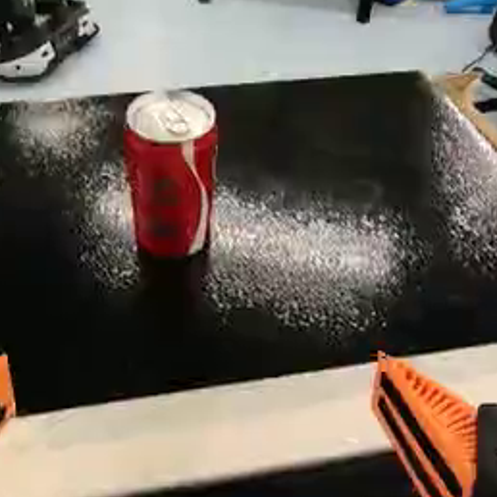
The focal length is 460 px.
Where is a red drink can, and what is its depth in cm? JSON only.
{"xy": [170, 172], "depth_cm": 28.7}
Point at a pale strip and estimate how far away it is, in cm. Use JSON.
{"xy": [226, 432], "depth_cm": 25.9}
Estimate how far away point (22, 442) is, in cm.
25.4
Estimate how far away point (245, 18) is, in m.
2.43
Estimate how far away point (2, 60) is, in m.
1.90
